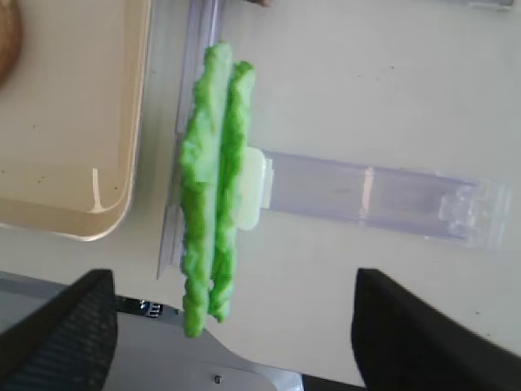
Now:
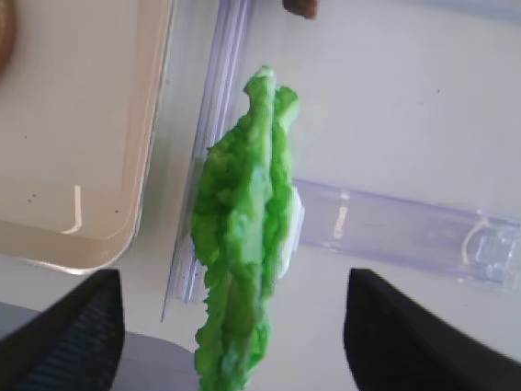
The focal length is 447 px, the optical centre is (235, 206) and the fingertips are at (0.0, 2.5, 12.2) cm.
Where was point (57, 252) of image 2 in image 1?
[66, 224]
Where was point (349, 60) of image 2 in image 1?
[308, 43]
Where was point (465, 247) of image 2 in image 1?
[428, 206]
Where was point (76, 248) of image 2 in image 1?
[82, 220]
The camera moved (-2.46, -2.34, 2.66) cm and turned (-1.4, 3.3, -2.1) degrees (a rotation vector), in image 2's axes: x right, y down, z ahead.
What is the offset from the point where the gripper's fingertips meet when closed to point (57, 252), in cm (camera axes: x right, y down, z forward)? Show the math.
Match in image 1: (66, 224)
Lens distortion: small
Without the rotation = (66, 224) rotated by (1.4, -3.3, 2.1) degrees = (36, 207)
Disparity in y = 207 - 252 = -45 px
Pixels from centre = 207 - 206 = 1 px
Depth = (focal length × move down - pixels from centre × move ahead) / disparity = (447 × (-2.34) - 1 × 2.66) / (-45) = (-1045.98 - 2.66) / (-45) = -1048.64 / (-45) = 23.3 cm
Right of the camera = (x - centre x) × depth / focal length = (57 - 235) × 23.3 / 447 = -9.3 cm
Down from the camera = (y - centre y) × depth / focal length = (252 - 206) × 23.3 / 447 = 2.4 cm
From the fingertips = (right, down, depth) - fingertips = (-9.3, 2.4, 23.3) - (0.0, 2.5, 12.2) = (-9.3, -0.1, 11.1) cm
Between the fingers? no
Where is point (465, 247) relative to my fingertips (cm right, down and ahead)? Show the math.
Match in image 1: (428, 206)
Lens distortion: small
Without the rotation = (428, 206) rotated by (1.4, -3.3, 2.1) degrees = (398, 202)
Disparity in x = 398 - 465 = -67 px
Pixels from centre = 398 - 235 = 163 px
Depth = (focal length × move right - pixels from centre × move ahead) / disparity = (447 × (-2.46) - 163 × 2.66) / (-67) = (-1099.62 - 433.58) / (-67) = -1533.2 / (-67) = 22.9 cm
Right of the camera ≈ 11.7 cm
Down from the camera ≈ 2.0 cm
From the fingertips = (right, down, depth) - fingertips = (11.7, 2.0, 22.9) - (0.0, 2.5, 12.2) = (11.7, -0.5, 10.7) cm
Between the fingers? no
